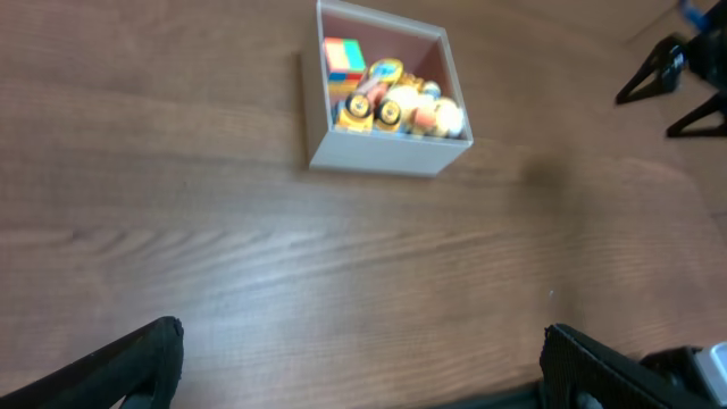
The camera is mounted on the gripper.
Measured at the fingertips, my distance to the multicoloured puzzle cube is 449 mm.
